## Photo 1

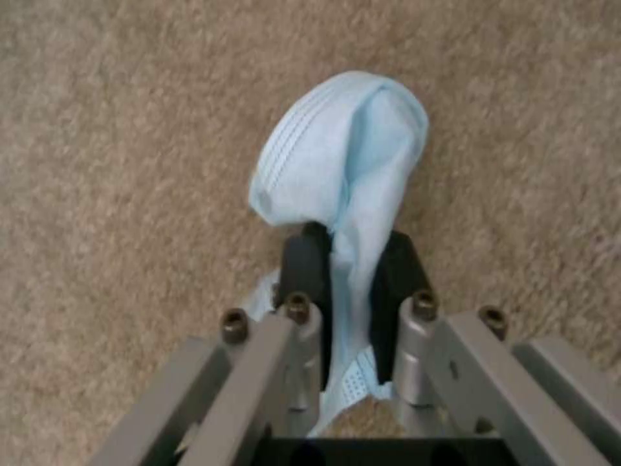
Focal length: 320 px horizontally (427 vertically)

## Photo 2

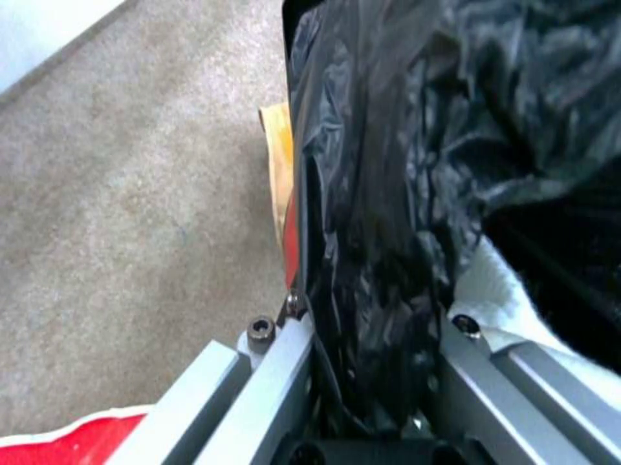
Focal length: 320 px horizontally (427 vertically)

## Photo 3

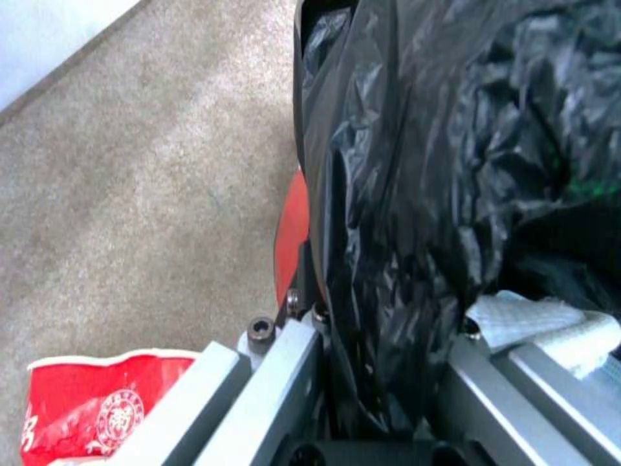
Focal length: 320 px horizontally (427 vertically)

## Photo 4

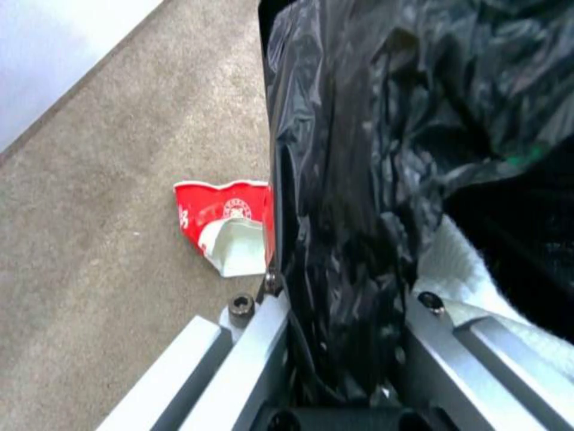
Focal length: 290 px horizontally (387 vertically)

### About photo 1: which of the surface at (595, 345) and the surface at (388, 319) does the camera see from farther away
the surface at (595, 345)

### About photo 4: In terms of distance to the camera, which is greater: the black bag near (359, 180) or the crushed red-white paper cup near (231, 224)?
the crushed red-white paper cup

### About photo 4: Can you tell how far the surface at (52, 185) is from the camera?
37.0 cm

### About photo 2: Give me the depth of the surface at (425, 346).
8.4 cm

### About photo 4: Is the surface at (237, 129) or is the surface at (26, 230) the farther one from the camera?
the surface at (237, 129)

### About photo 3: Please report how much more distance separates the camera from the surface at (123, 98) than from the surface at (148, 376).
12.4 cm

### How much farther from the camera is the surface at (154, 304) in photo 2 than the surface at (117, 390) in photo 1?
19.5 cm

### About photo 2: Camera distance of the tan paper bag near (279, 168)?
38.8 cm

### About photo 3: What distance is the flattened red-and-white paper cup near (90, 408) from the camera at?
29.2 cm

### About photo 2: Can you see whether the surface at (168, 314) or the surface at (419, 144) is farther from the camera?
the surface at (168, 314)

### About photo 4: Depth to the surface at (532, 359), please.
6.9 cm

